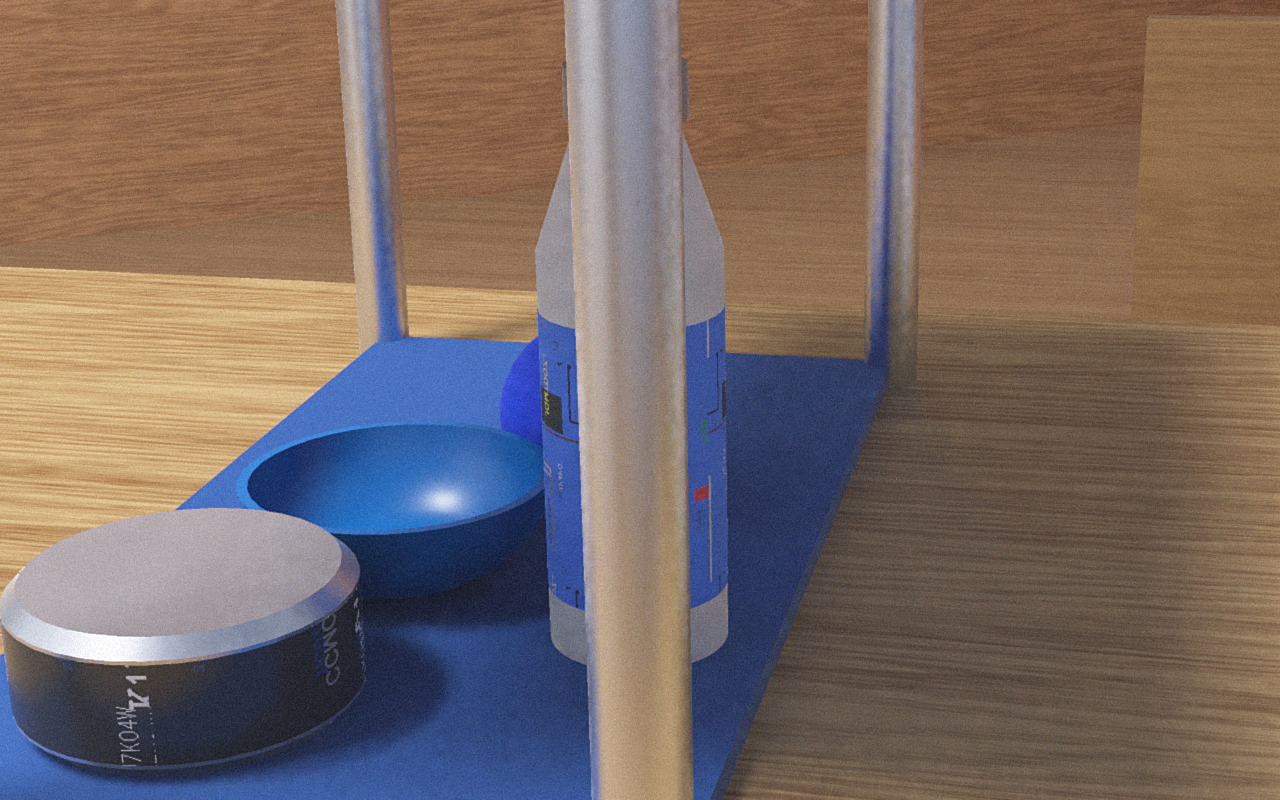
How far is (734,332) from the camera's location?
812 mm

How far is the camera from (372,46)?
75.0cm

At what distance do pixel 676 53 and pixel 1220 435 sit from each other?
40.1cm

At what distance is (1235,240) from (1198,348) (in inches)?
83.32

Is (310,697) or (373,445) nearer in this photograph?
(310,697)

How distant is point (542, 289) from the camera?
49.9cm

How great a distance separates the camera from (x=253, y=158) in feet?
12.531

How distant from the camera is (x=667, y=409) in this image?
35.7 centimetres

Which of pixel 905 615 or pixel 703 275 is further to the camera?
pixel 905 615

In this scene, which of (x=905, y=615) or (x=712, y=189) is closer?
(x=905, y=615)

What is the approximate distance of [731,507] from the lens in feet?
2.032

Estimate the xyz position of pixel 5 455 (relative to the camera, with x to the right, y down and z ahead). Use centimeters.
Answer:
(-21.4, 1.9, 69.8)

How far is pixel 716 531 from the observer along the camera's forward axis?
51.7 cm

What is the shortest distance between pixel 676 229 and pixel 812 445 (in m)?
0.325

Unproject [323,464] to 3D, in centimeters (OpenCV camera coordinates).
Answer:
(-9.2, 1.9, 60.1)

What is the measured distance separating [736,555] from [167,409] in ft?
0.831

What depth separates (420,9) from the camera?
3848mm
